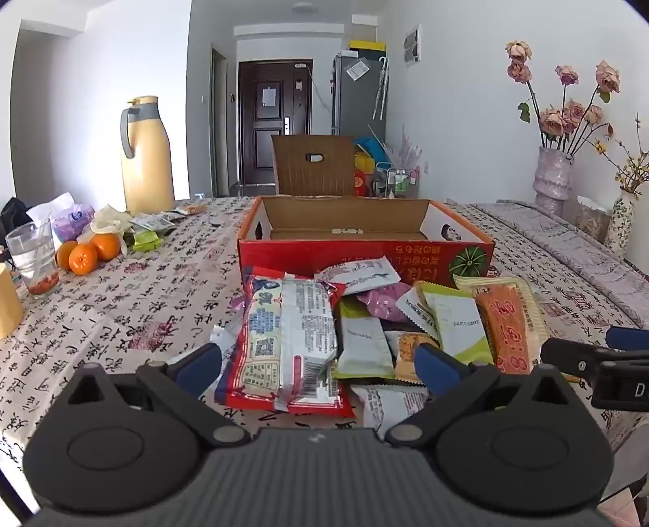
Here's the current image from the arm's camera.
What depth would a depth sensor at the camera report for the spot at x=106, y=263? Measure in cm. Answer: 42.3
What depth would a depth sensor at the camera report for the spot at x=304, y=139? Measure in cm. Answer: 127.6
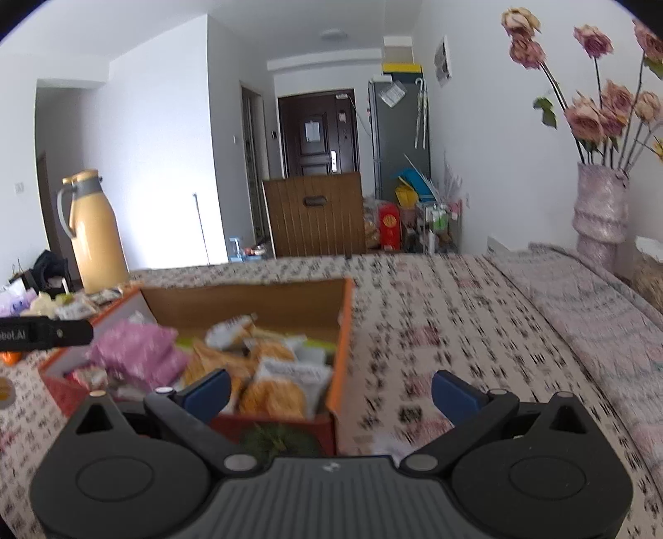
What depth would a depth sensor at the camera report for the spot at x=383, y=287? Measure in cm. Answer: 51.2
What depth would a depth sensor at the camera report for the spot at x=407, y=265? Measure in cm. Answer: 60.1
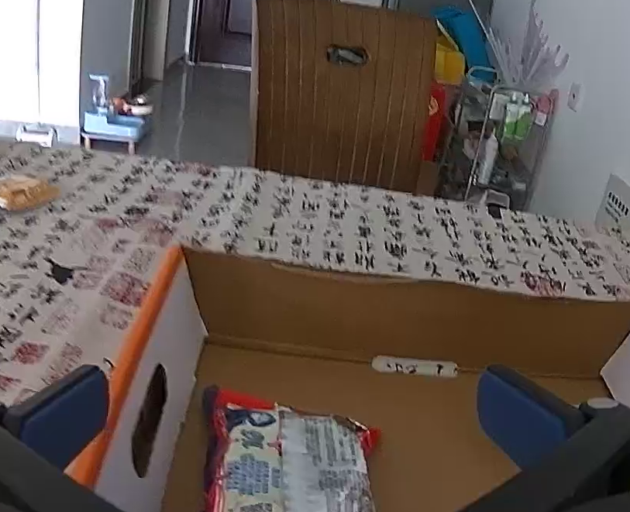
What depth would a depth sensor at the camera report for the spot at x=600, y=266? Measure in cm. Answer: 56.4
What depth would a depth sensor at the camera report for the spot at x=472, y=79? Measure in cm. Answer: 218.5
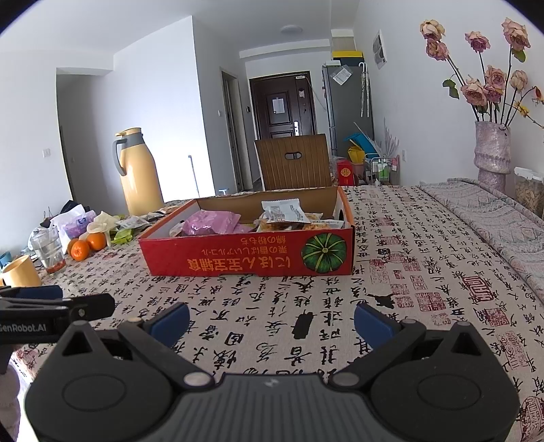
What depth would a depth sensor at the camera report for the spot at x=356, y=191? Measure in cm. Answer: 71.4
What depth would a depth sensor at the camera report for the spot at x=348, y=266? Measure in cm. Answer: 32.3
